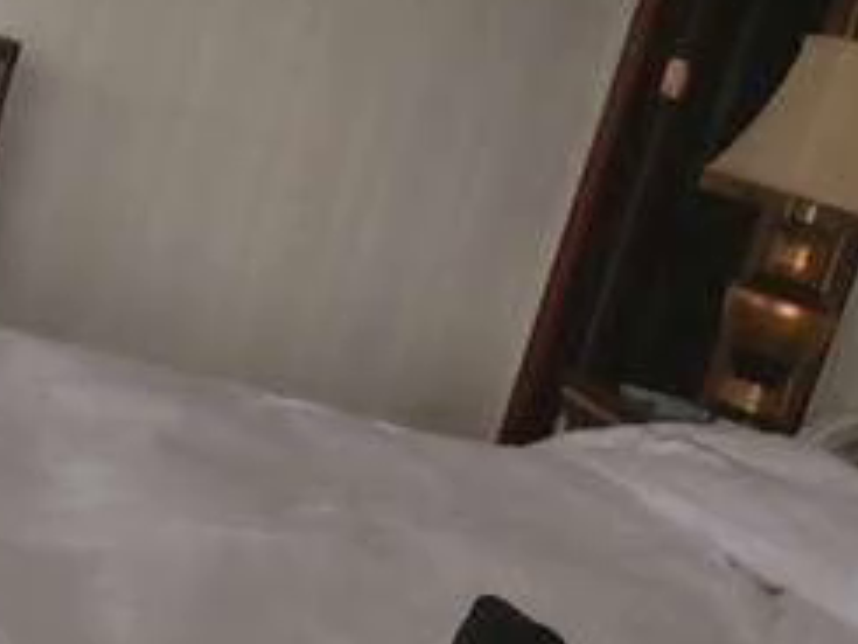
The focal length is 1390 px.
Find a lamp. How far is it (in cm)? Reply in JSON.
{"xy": [828, 155], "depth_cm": 244.1}
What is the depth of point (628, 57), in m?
3.70
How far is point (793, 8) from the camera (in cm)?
365.3
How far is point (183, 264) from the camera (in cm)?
345.8
